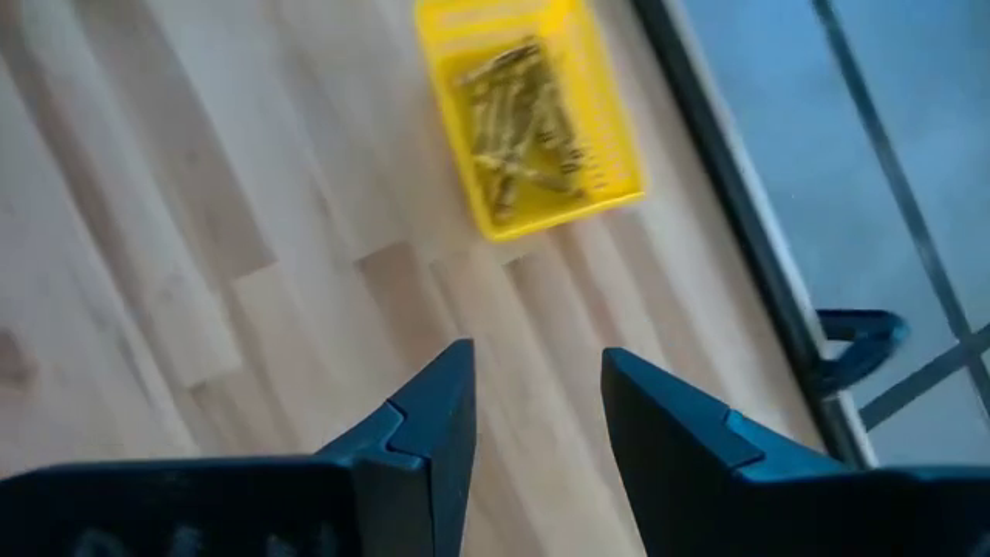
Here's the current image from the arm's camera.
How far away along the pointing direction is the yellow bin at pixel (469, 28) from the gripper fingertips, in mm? 270 millimetres
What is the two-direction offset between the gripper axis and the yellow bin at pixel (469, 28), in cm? left by 3.5 centimetres, up by 9.5 centimetres
